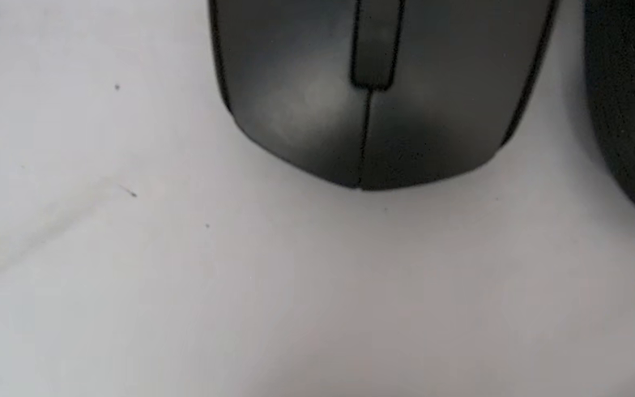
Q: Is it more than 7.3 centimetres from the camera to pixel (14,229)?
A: yes
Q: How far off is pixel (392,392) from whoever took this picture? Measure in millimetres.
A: Close to 107 millimetres.
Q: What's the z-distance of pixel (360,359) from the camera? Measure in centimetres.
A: Somewhere near 10.8 centimetres.
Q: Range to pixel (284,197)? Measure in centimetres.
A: I'd estimate 11.1 centimetres.
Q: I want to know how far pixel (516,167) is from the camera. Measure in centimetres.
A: 10.7 centimetres or so.
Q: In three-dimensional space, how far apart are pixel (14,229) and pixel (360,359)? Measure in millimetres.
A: Straight line: 74 millimetres.
